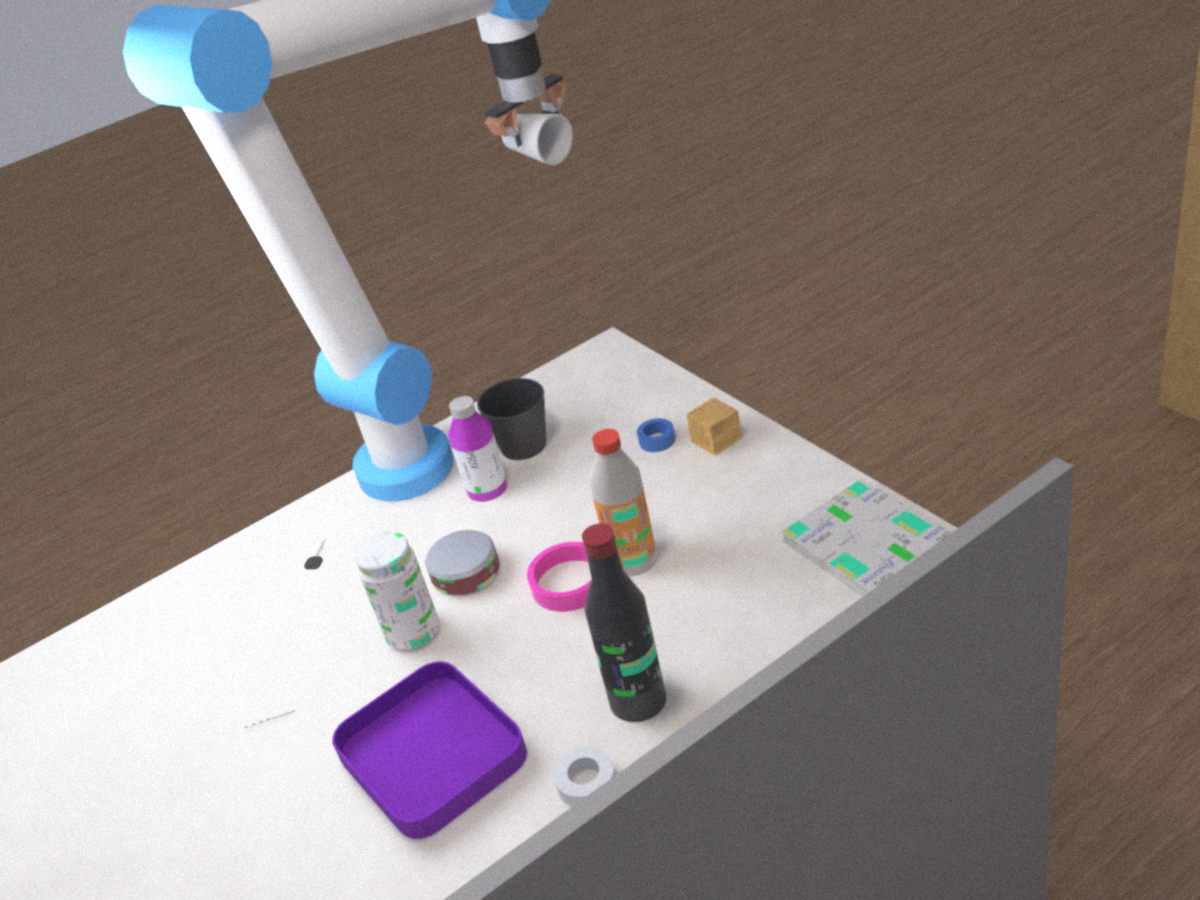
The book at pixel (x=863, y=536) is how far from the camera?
about 1.39 meters

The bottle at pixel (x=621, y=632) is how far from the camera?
about 1.18 meters

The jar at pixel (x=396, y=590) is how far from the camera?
about 1.33 meters

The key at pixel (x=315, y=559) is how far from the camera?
about 1.55 meters

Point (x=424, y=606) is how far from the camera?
about 1.37 meters

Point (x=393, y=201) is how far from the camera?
about 4.21 meters

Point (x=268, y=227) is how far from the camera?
about 1.36 meters

